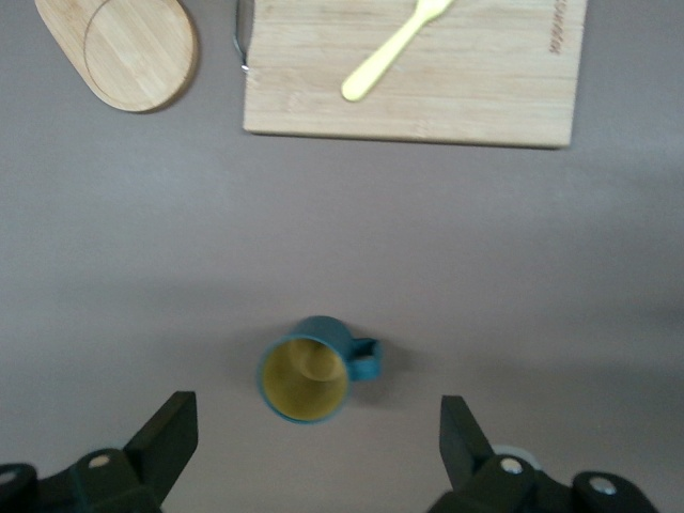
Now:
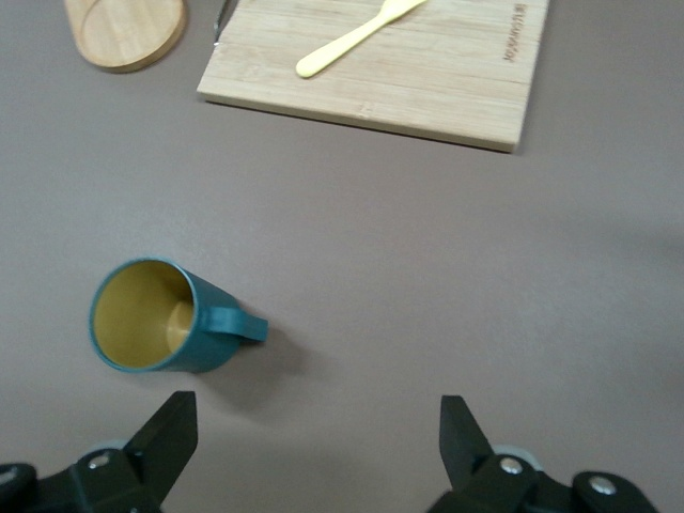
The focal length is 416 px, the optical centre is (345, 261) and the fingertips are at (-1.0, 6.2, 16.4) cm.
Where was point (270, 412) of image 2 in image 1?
[392, 400]
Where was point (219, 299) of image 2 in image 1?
[343, 342]
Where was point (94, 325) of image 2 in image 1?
[266, 394]
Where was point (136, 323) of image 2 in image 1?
[281, 380]
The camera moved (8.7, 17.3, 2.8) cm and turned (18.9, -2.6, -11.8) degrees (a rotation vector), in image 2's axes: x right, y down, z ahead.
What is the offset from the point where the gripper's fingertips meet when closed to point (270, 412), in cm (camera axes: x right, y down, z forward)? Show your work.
Match in image 1: (392, 400)
Lens distortion: small
Corrected for the turn = (392, 400) rotated by (-18.9, 2.6, 11.8) degrees = (371, 590)
Disparity in y = 590 - 412 = 178 px
Pixels from centre = 590 - 261 = 329 px
Depth = (focal length × move down - pixels from centre × move ahead) / disparity = (416 × 17.3 - 329 × 2.8) / 178 = (7196.8 - 921.2) / 178 = 6275.6 / 178 = 35.3 cm
Right of the camera = (x - centre x) × depth / focal length = (270 - 345) × 35.3 / 416 = -6.4 cm
Down from the camera = (y - centre y) × depth / focal length = (412 - 261) × 35.3 / 416 = 12.8 cm
From the fingertips = (right, down, depth) - fingertips = (-6.4, 12.8, 35.3) - (-1.0, 6.2, 16.4) = (-5.4, 6.6, 18.9) cm
Between the fingers? no
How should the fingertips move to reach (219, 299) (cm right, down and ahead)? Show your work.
Match in image 1: (343, 342)
Lens distortion: small
Corrected for the turn = (343, 342) rotated by (-18.9, 2.6, 11.8) degrees = (329, 499)
Disparity in y = 499 - 299 = 200 px
Pixels from centre = 499 - 261 = 238 px
Depth = (focal length × move down - pixels from centre × move ahead) / disparity = (416 × 17.3 - 238 × 2.8) / 200 = (7196.8 - 666.4) / 200 = 6530.4 / 200 = 32.7 cm
Right of the camera = (x - centre x) × depth / focal length = (219 - 345) × 32.7 / 416 = -9.9 cm
Down from the camera = (y - centre y) × depth / focal length = (299 - 261) × 32.7 / 416 = 3.0 cm
From the fingertips = (right, down, depth) - fingertips = (-9.9, 3.0, 32.7) - (-1.0, 6.2, 16.4) = (-8.9, -3.2, 16.3) cm
Between the fingers? no
